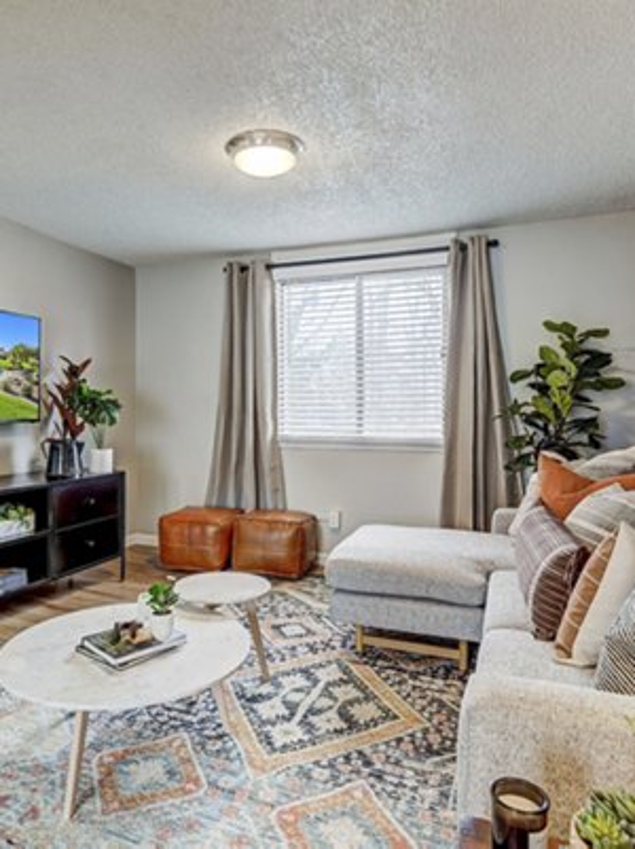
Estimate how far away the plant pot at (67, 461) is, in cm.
388.5
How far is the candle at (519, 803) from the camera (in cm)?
86.8
